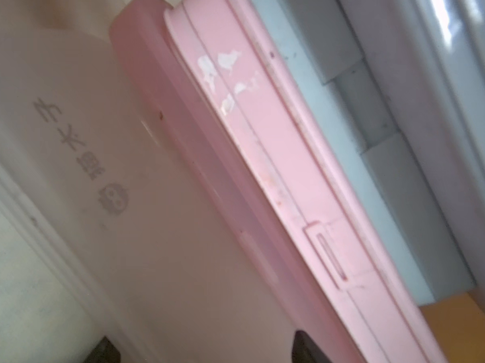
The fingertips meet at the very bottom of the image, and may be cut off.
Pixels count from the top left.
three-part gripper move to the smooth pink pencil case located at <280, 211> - 0.03 m to the right, then 0.04 m up, then 0.03 m forward
